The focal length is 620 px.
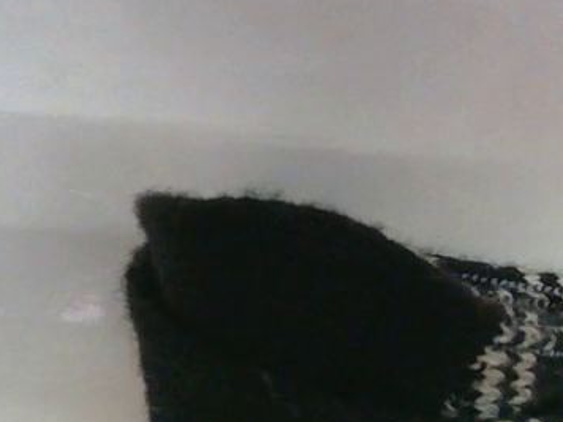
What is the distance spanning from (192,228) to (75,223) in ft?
0.05

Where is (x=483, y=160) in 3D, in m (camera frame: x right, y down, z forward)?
(0.024, -0.006, 0.073)

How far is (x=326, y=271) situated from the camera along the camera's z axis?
65 millimetres

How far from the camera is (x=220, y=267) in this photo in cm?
6.7

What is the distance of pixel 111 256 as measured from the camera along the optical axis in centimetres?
7.6

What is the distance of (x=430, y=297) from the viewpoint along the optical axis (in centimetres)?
6.3

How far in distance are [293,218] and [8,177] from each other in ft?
0.10

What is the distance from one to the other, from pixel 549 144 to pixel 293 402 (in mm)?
43

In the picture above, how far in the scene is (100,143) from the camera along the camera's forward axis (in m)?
0.07

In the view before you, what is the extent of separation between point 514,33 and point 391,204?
0.02 meters

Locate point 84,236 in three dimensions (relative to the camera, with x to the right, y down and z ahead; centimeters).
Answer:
(-2.3, 0.3, 7.5)

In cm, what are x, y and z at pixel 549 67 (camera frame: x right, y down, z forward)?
(3.0, -1.6, 6.9)

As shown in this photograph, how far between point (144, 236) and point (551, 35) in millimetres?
51

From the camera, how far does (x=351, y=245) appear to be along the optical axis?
65mm

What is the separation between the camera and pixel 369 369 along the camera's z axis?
0.06m

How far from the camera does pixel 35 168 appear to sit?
0.234 feet

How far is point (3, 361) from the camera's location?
0.08 meters

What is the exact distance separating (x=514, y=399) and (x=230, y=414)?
0.098 ft
